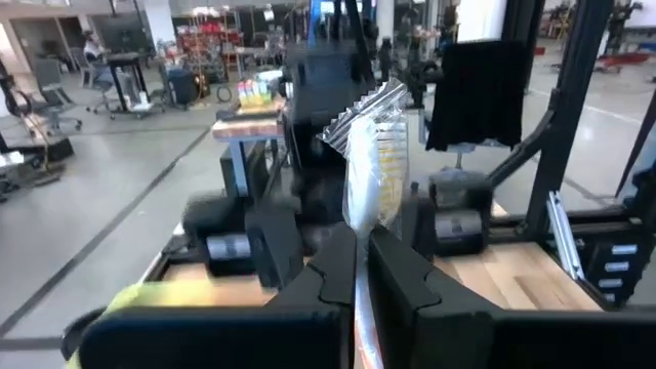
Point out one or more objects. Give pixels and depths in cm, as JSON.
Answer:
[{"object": "wrapped toothbrush", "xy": [371, 168], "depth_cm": 10.0}]

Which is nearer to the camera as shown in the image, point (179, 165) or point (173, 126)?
point (179, 165)

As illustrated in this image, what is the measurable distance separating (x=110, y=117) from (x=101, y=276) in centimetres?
420.3

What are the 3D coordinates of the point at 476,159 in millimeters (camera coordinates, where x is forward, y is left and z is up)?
(2858, -1260, 240)

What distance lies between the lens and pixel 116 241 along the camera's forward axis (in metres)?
2.273

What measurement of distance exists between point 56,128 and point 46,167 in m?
1.156

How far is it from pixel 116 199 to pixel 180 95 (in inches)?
117.70

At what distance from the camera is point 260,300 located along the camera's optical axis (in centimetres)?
52.3

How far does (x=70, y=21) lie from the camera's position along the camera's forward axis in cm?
462.7

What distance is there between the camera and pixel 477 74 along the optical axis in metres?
1.942

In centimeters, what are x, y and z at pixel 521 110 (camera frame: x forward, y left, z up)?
(203.4, -117.9, 47.5)

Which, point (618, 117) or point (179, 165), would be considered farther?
point (618, 117)

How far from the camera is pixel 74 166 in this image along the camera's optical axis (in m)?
3.545

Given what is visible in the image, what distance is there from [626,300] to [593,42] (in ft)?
1.821

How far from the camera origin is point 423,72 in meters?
1.469

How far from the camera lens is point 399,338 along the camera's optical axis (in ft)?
0.222

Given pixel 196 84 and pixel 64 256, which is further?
pixel 196 84

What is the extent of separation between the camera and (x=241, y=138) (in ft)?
5.205
